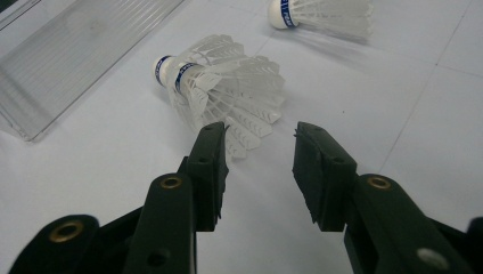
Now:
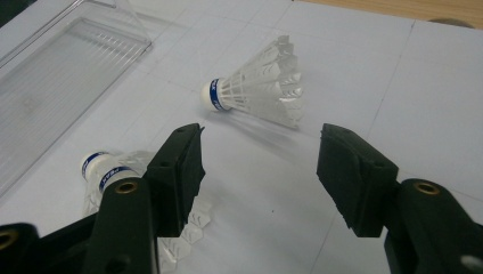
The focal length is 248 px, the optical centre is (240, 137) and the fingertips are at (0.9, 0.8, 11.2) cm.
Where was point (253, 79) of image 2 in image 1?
out of view
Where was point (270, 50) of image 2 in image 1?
out of view
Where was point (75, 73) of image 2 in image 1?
[137, 2]
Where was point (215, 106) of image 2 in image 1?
[284, 20]
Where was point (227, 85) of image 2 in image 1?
[297, 2]
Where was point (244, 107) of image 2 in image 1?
[313, 23]
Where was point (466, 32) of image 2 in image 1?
out of view
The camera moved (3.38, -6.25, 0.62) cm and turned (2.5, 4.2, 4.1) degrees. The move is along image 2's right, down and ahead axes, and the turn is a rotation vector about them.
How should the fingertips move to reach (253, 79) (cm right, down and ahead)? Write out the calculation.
Same point in image 1: out of view, so can't triangulate
Depth ≈ 16.4 cm
Right of the camera = (x − centre x) × depth ÷ focal length = (253 − 240) × 16.4 ÷ 248 = 0.9 cm
Down from the camera = (y − centre y) × depth ÷ focal length = (79 − 137) × 16.4 ÷ 248 = -3.8 cm
From the fingertips = (right, down, depth) − fingertips = (0.9, -3.8, 16.4) − (0.9, 0.8, 11.2) = (0.0, -4.6, 5.2) cm
Between the fingers? no
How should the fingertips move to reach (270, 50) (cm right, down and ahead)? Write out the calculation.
Same point in image 1: out of view, so can't triangulate
Depth ≈ 15.8 cm
Right of the camera = (x − centre x) × depth ÷ focal length = (270 − 240) × 15.8 ÷ 248 = 1.9 cm
Down from the camera = (y − centre y) × depth ÷ focal length = (50 − 137) × 15.8 ÷ 248 = -5.5 cm
From the fingertips = (right, down, depth) − fingertips = (1.9, -5.5, 15.8) − (0.9, 0.8, 11.2) = (1.0, -6.3, 4.6) cm
Between the fingers? no
